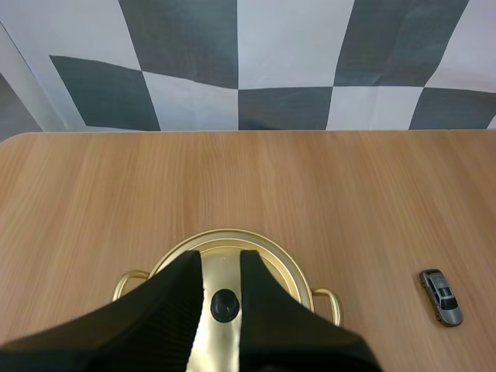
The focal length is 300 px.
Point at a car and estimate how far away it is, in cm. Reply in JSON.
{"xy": [442, 297], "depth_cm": 36.1}
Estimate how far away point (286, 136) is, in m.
0.528
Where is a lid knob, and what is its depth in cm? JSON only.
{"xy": [224, 304], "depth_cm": 28.7}
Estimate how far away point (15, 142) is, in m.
0.494
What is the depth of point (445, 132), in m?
0.553
